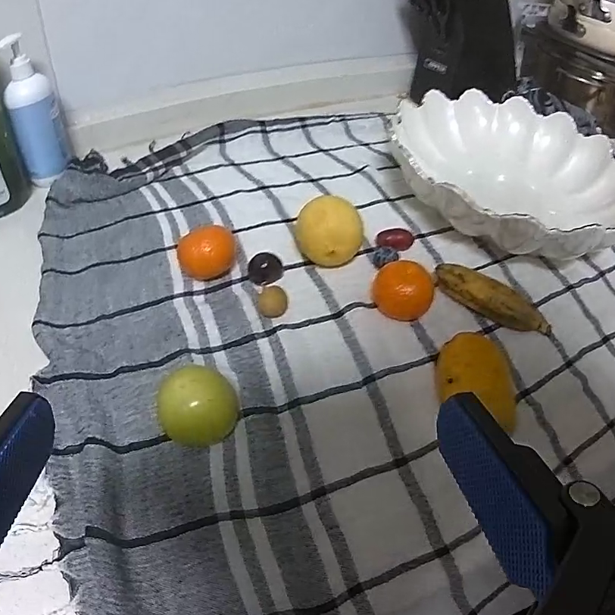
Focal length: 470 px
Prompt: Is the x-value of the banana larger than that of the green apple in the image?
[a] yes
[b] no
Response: a

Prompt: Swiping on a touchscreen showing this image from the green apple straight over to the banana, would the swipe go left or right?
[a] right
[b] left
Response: a

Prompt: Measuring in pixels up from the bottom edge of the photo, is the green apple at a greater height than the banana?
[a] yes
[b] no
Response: b

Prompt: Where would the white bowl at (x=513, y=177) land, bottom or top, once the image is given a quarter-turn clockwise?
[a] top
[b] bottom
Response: b

